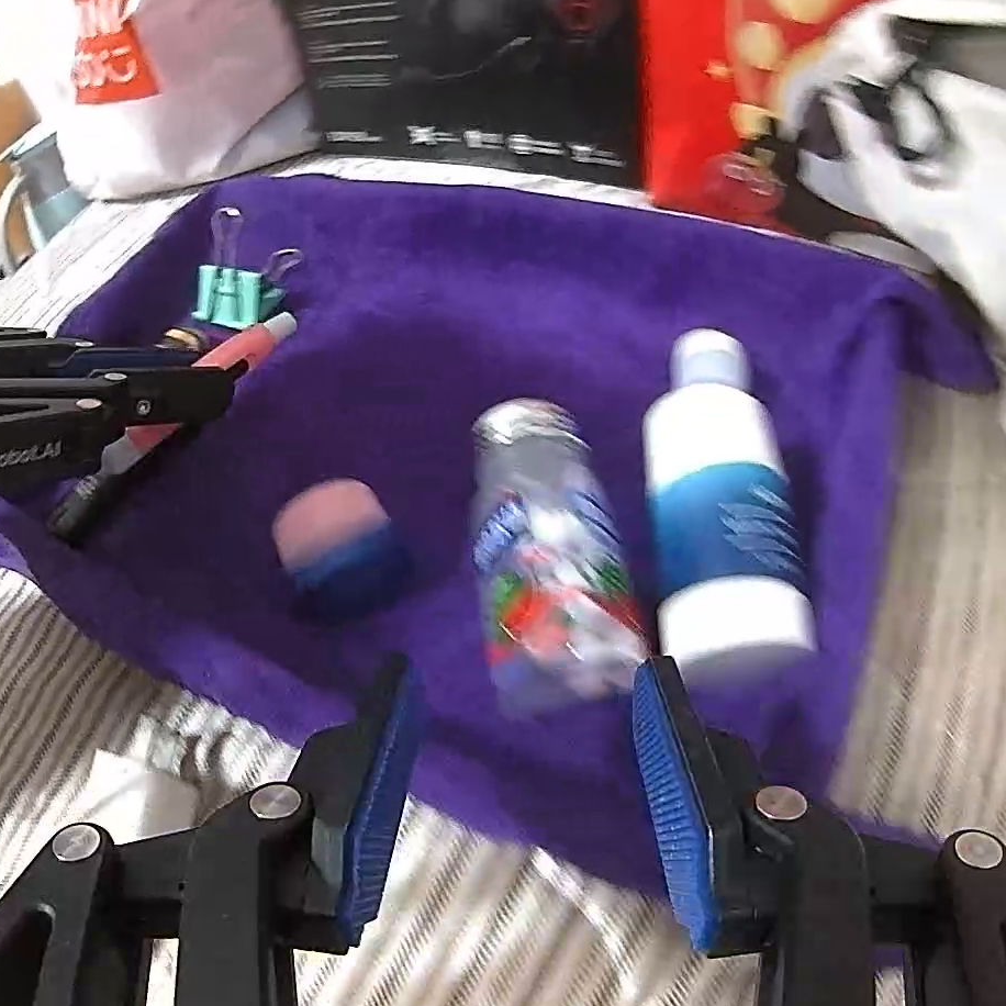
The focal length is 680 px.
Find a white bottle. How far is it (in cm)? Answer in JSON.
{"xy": [736, 614], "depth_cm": 14.0}
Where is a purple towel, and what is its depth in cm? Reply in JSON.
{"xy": [437, 306], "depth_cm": 26.3}
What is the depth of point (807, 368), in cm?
21.6
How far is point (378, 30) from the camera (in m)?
0.289
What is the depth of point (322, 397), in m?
0.243
